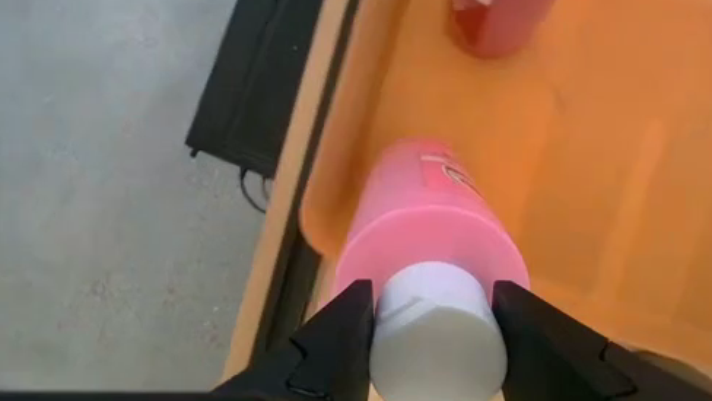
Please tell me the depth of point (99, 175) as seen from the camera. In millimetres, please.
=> I'd say 1209 mm.
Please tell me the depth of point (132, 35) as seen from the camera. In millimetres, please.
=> I'd say 1197 mm.
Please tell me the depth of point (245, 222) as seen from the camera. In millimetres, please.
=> I'd say 1151 mm.
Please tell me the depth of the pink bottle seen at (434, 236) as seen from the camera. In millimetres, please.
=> I'd say 111 mm.
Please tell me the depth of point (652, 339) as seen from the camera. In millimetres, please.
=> I'd say 238 mm.
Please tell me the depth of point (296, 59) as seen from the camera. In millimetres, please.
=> I'd say 649 mm.
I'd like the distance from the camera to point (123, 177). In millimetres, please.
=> It's about 1199 mm away.
